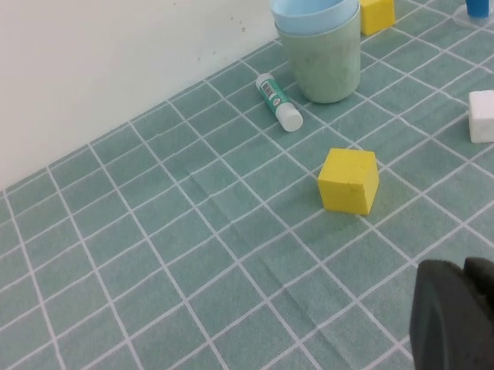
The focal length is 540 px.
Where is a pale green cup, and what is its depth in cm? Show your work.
Pixel: (325, 58)
Edge pixels: (293, 67), (359, 51)
Size in pixels = √((359 - 293)² + (67 - 51)²) = 68 px
Actual size ≈ 6.2 cm
Distance from the camera = focal length × actual size / size in pixels = 540 × 6.2 / 68 = 49.2 cm
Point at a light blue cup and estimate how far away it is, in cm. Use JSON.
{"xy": [316, 4], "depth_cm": 49.7}
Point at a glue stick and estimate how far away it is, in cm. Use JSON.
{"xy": [290, 118], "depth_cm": 49.8}
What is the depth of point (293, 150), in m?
0.49
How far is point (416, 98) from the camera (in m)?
0.49
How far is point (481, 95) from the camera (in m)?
0.43
